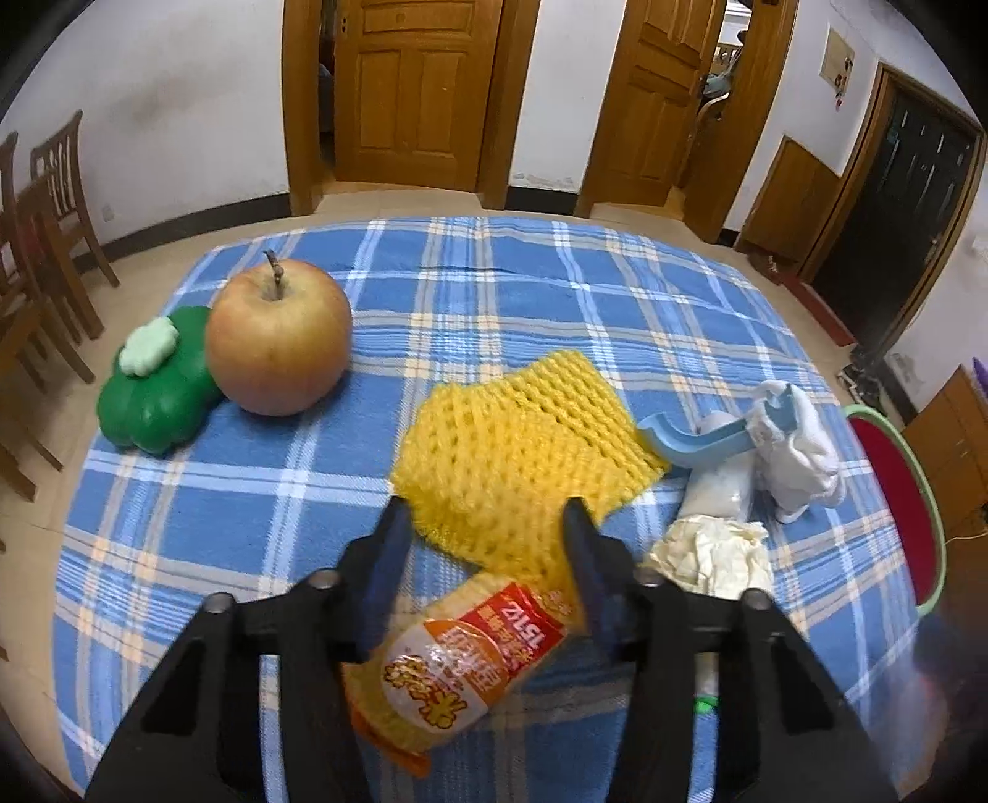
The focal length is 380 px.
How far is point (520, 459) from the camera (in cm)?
13.5
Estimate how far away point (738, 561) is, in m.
0.091
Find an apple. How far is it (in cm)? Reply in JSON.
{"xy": [279, 327], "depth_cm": 12.4}
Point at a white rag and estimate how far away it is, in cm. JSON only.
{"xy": [801, 464], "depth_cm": 10.8}
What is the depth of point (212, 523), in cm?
12.1
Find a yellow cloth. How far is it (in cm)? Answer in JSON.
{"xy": [492, 458], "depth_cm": 13.2}
